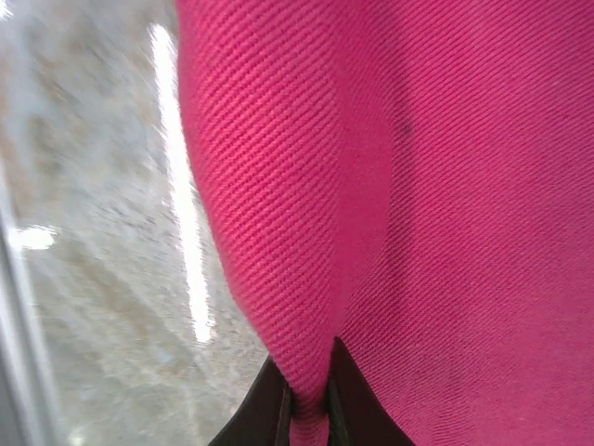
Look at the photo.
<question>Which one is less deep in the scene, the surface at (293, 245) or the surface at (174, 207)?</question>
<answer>The surface at (293, 245)</answer>
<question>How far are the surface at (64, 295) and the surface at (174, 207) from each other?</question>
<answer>Approximately 65 mm</answer>
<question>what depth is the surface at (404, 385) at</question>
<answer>Approximately 110 mm</answer>
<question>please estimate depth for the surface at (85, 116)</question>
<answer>Approximately 137 mm</answer>
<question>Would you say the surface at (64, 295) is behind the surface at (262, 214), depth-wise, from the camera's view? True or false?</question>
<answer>True</answer>
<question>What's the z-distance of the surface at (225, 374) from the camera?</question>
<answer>Approximately 155 mm</answer>
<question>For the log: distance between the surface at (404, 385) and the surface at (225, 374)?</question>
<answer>Approximately 80 mm</answer>
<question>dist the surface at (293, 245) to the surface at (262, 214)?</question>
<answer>Approximately 8 mm</answer>
